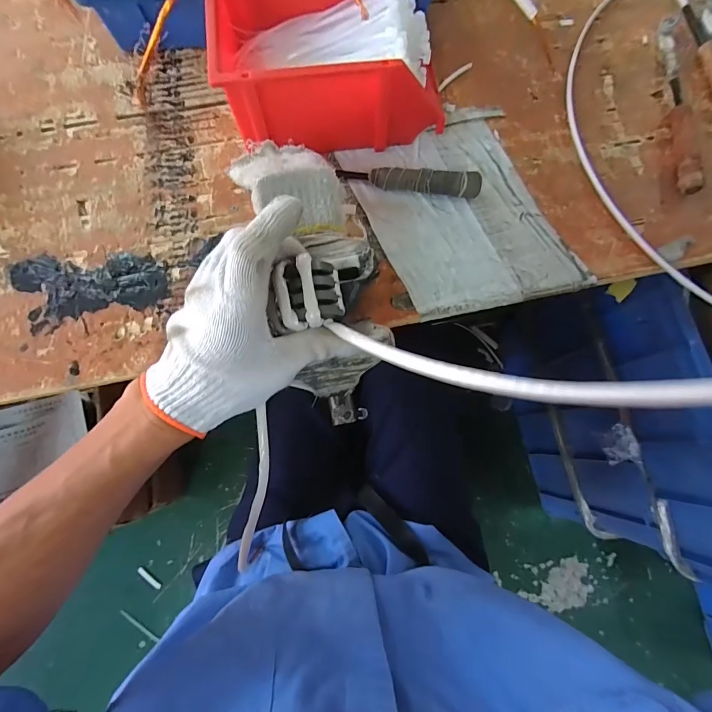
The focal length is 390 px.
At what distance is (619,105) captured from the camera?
537mm

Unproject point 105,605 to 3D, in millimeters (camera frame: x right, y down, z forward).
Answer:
(-694, 692, 1085)

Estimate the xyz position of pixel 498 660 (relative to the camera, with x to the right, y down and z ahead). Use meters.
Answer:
(0.111, 0.237, 0.298)

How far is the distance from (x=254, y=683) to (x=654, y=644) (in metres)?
1.450

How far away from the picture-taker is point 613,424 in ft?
2.351

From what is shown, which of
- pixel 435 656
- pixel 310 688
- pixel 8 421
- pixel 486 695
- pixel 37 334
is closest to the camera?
pixel 310 688

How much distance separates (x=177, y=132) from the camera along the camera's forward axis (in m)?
0.508

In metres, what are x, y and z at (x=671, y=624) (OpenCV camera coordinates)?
(0.964, 0.820, 1.157)

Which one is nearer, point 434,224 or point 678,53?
point 434,224

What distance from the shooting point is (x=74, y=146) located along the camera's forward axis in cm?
50.0

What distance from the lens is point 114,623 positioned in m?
1.081

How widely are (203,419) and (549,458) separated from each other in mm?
1177

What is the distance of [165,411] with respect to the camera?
263 millimetres

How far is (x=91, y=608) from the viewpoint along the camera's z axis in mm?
1075

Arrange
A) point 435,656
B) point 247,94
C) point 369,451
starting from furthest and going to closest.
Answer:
point 369,451
point 247,94
point 435,656

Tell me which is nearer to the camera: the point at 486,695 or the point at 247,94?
the point at 486,695

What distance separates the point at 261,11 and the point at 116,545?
127.7 cm

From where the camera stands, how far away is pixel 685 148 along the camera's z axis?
516 millimetres

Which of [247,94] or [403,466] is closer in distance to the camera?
[247,94]

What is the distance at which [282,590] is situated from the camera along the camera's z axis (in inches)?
14.66

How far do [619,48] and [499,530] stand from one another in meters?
1.153

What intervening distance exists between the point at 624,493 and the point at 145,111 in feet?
3.476

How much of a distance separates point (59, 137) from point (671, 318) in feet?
2.956
